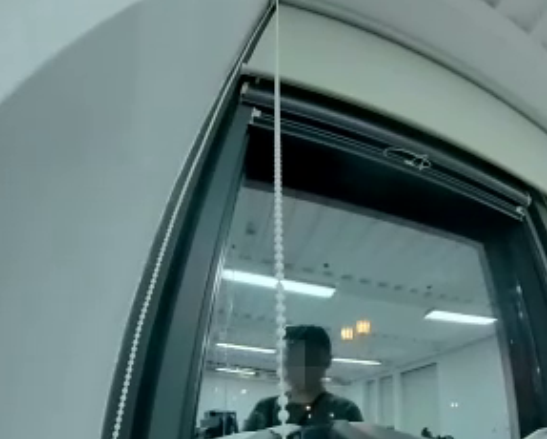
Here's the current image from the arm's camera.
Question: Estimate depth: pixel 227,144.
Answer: 51.8 centimeters

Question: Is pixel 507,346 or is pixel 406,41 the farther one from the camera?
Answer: pixel 406,41

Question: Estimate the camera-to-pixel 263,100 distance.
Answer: 60.4 centimeters

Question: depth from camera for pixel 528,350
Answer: 52.0 centimeters

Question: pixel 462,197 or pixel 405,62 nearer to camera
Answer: pixel 462,197

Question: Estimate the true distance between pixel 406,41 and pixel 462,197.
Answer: 72.3 centimeters

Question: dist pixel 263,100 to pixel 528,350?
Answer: 87.6 centimeters

